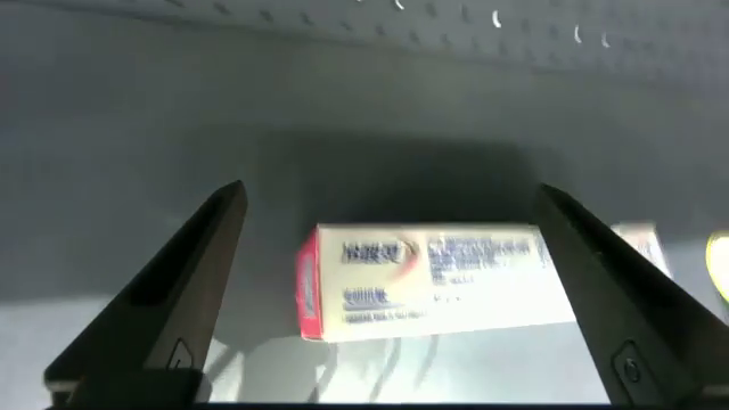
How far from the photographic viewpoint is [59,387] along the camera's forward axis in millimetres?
63

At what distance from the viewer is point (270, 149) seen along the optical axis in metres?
0.208

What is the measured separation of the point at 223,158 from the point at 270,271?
65mm

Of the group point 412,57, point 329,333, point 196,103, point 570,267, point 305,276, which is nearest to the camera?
point 570,267

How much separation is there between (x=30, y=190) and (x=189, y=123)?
0.075 metres

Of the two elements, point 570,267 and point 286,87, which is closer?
point 570,267

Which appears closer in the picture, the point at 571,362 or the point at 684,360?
the point at 684,360

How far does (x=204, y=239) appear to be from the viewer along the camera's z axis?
0.097m

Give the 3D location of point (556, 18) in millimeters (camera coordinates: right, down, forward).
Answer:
(132, -134, 259)

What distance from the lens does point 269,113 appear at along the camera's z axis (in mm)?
215

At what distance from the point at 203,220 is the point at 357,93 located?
15.9 cm

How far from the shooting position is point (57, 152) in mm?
176

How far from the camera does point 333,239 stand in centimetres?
14.4

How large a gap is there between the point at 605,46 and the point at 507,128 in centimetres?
11.6

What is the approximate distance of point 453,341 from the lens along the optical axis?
0.201 metres

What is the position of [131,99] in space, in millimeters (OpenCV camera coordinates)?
(-122, -58, 194)

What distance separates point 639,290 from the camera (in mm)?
83

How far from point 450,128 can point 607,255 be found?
0.172 metres

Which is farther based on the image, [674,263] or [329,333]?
[674,263]

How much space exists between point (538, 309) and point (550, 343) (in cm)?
7.7

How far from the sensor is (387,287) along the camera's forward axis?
0.467ft

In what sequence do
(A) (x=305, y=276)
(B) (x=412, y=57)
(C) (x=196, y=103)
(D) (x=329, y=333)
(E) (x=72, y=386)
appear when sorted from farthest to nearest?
(B) (x=412, y=57), (C) (x=196, y=103), (A) (x=305, y=276), (D) (x=329, y=333), (E) (x=72, y=386)

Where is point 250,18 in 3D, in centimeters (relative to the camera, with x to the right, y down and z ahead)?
(-6.8, -11.3, 21.9)
